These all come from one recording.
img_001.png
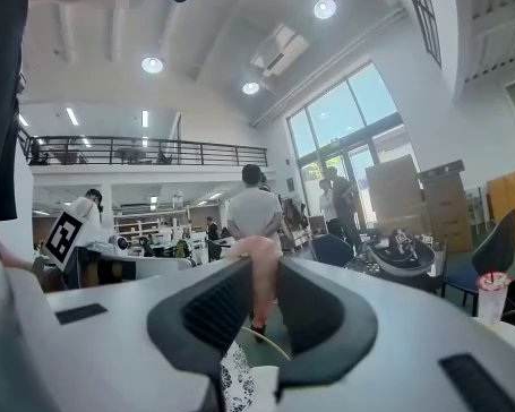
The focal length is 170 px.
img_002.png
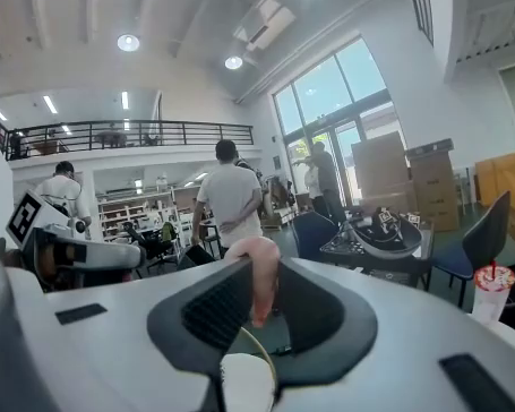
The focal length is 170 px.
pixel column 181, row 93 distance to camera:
4.35 m
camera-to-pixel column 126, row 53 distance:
3.02 m
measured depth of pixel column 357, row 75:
2.98 m
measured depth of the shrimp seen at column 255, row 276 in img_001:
0.11 m
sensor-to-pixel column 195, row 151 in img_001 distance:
4.89 m
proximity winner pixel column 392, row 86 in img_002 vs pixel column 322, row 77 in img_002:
Pixel column 392, row 86 in img_002
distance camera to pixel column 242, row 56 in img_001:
3.83 m
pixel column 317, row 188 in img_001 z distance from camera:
5.13 m
